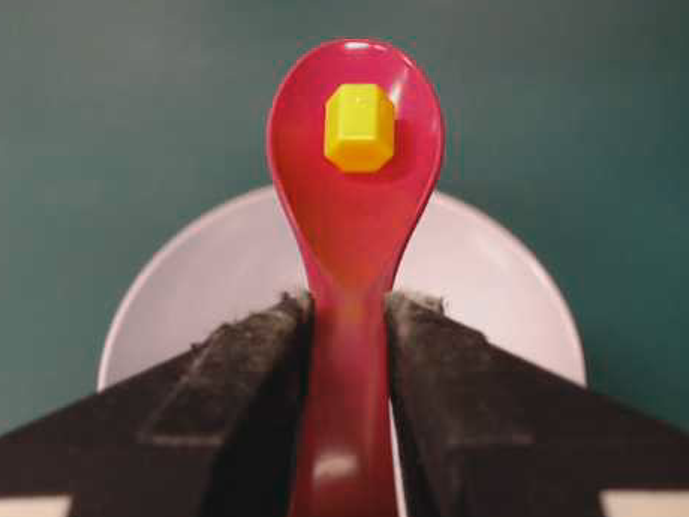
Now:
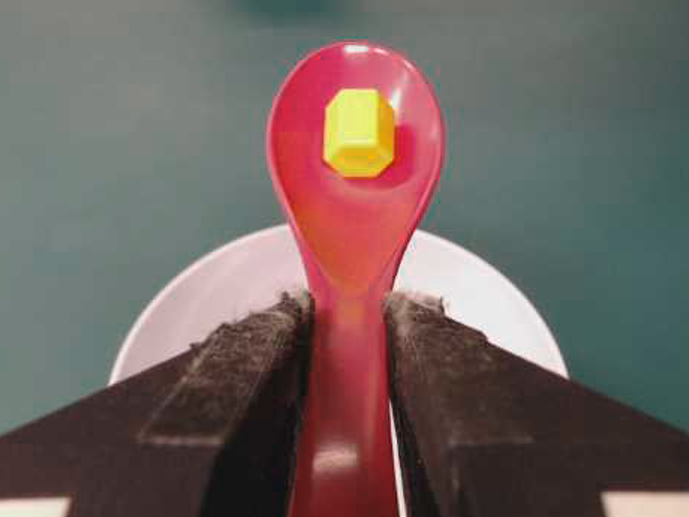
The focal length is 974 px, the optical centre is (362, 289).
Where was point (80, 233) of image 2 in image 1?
[70, 198]
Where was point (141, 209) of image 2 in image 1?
[134, 172]
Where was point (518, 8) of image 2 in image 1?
out of view
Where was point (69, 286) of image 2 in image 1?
[60, 255]
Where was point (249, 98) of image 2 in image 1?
[245, 53]
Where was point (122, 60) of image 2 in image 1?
[111, 15]
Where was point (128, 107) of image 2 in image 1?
[118, 64]
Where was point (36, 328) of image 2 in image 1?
[26, 300]
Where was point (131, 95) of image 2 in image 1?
[121, 51]
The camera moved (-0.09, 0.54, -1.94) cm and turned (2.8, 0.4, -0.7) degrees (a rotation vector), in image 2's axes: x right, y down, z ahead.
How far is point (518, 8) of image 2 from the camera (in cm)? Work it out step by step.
Match in image 1: out of view, so can't triangulate
Depth ~ 56.8 cm
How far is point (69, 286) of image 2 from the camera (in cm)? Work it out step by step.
Match in image 1: (60, 255)
Lens distortion: small
Corrected for the turn = (60, 255) rotated by (-2.8, -0.4, 0.7) degrees = (53, 299)
Shift in x = 53 - 69 = -16 px
Pixels from centre = 53 - 362 = -309 px
Depth = (focal length * move right - pixels from centre * move ahead) / shift = (974 * (-0.09) - (-309) * (-1.94)) / (-16) = (-87.66 - 599.46) / (-16) = -687.12 / (-16) = 42.9 cm
